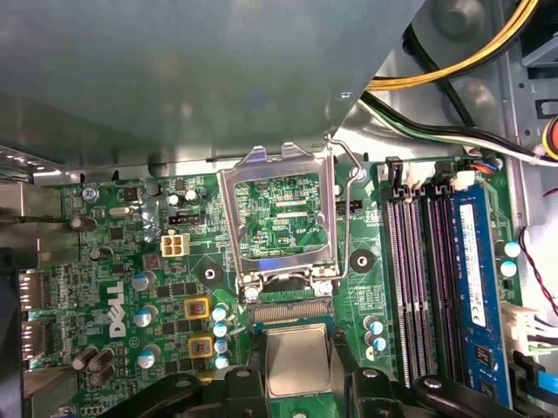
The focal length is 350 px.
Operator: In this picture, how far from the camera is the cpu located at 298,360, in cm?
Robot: 15.7 cm
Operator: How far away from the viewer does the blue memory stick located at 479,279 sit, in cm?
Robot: 14.7 cm
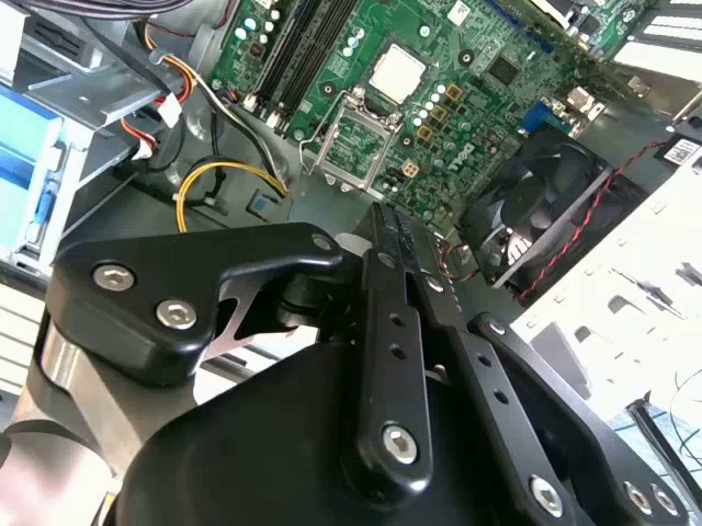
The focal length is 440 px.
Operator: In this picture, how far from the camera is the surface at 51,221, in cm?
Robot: 6.9 cm
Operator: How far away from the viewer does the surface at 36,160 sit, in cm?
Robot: 6.2 cm
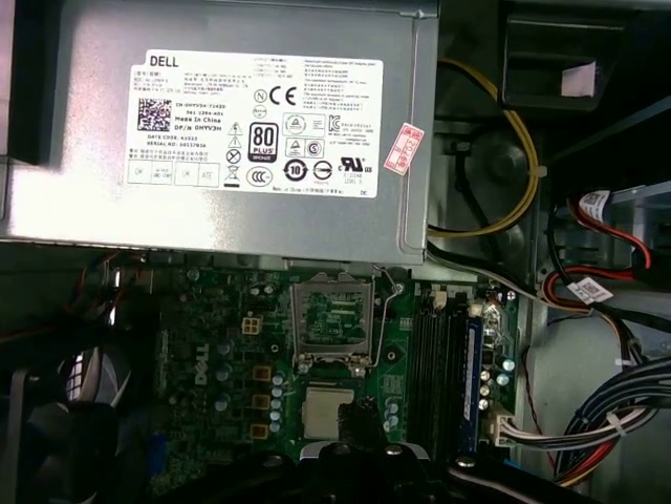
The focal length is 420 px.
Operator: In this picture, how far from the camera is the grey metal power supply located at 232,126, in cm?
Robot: 12.7 cm
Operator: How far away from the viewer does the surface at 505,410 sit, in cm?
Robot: 26.7 cm
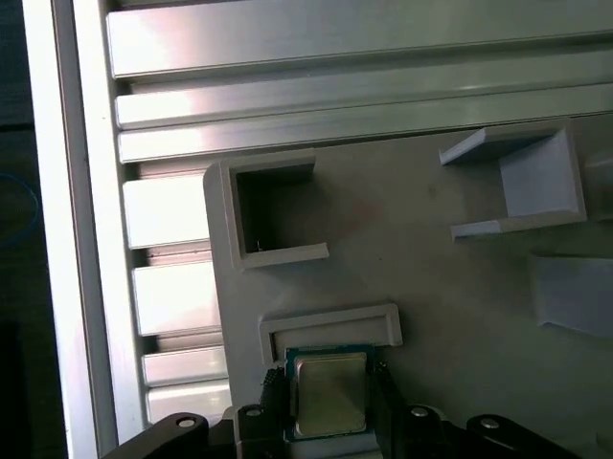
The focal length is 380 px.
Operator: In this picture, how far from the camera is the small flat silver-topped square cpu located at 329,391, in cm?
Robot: 14.3 cm
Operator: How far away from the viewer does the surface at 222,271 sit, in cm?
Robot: 16.3 cm
